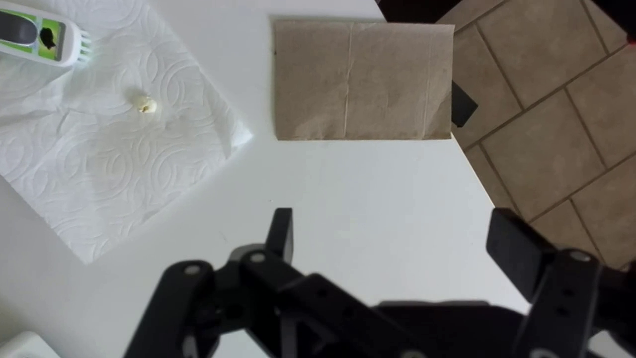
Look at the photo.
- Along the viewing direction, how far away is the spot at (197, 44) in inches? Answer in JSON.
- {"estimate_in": 12.7}
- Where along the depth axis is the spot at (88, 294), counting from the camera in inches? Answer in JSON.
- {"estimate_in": 13.2}
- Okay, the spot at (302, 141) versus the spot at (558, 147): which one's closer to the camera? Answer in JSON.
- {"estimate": "spot at (302, 141)"}
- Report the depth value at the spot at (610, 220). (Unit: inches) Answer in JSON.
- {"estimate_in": 44.8}
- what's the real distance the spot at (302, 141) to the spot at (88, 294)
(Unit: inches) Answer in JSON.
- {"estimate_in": 9.6}
